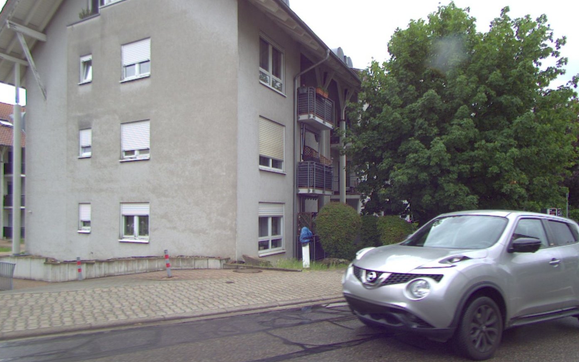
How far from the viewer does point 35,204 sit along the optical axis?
1741 centimetres

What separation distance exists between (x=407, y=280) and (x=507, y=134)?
34.3 feet

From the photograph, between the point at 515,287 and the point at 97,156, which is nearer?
the point at 515,287

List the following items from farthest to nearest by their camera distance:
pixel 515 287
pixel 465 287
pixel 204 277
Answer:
pixel 204 277
pixel 515 287
pixel 465 287

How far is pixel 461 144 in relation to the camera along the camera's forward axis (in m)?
14.2

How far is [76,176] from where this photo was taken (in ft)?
50.4

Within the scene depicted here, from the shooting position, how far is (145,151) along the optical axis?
45.9ft

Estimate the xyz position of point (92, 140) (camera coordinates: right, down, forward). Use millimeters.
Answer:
(-7445, -1481, 15061)

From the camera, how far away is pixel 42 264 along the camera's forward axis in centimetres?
1507

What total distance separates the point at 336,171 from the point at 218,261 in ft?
37.2

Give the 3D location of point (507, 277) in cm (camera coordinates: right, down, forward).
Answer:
(243, 104, 467)

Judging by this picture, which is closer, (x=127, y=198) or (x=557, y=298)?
(x=557, y=298)

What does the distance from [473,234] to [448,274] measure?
257 cm

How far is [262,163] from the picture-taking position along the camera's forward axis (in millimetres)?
14947

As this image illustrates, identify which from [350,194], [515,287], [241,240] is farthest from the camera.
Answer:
[350,194]

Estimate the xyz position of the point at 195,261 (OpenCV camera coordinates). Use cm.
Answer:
(-284, 230, 1197)

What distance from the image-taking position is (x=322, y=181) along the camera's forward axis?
55.9 ft

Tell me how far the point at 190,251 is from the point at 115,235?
11.4ft

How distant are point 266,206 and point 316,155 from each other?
16.5 feet

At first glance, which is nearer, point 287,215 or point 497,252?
point 497,252

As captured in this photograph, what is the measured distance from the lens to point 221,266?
38.0 feet

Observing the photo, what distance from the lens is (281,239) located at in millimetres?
15071

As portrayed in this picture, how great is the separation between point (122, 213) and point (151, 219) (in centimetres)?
162
